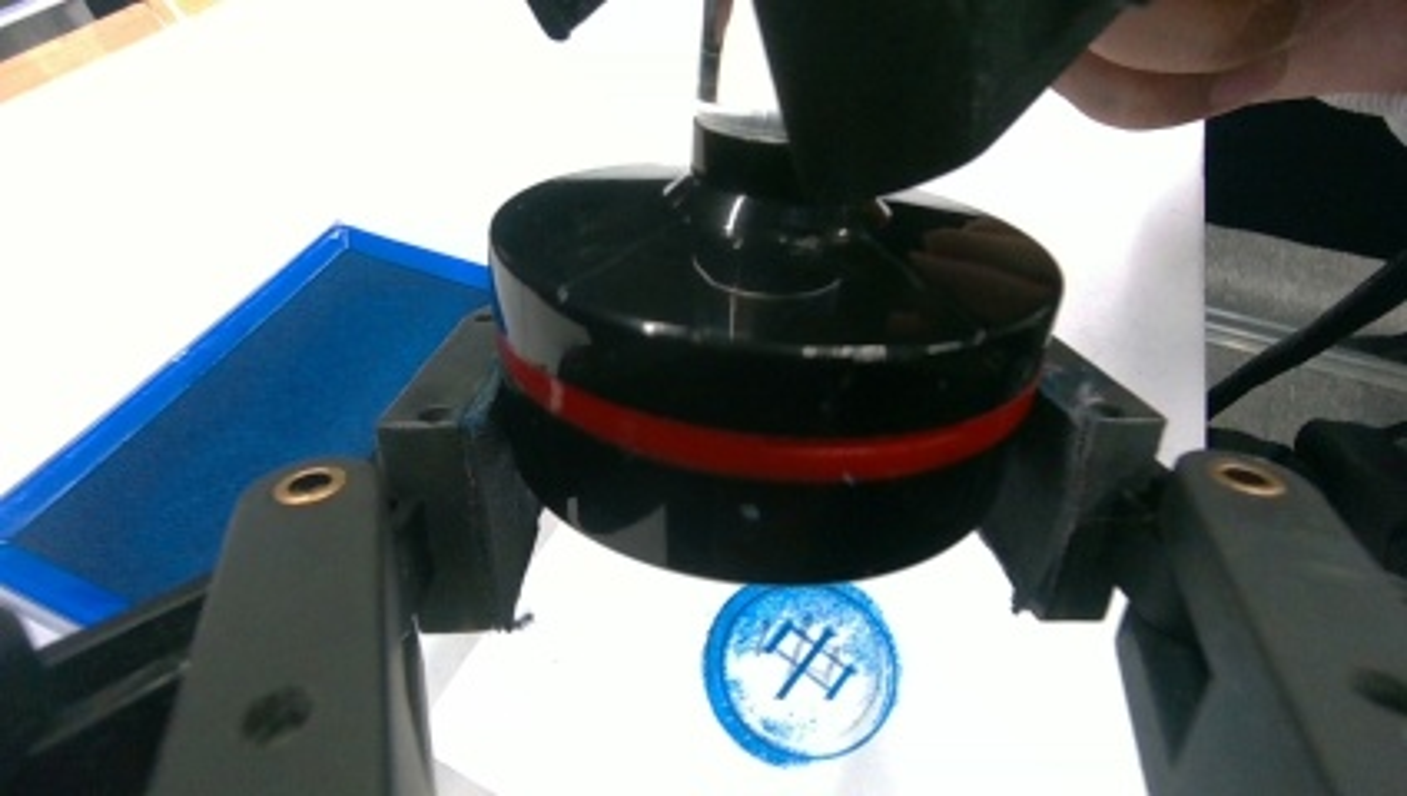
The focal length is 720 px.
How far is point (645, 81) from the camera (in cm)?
33.6
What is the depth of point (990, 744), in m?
0.151
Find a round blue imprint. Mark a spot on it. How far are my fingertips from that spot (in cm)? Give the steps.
Where the fingertips would meet: at (735, 367), depth ≈ 10.8 cm
Round blue imprint: at (798, 651), depth ≈ 16.4 cm
Ahead = object depth − fingertip depth = 16.4 − 10.8 = 5.6 cm
Right of the fingertips ≈ 1.7 cm
Down from the fingertips ≈ 6.2 cm
Straight-line distance = √(ahead² + right² + down²) = √(5.6² + 1.7² + 6.2²) = 8.5 cm
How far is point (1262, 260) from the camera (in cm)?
101.2
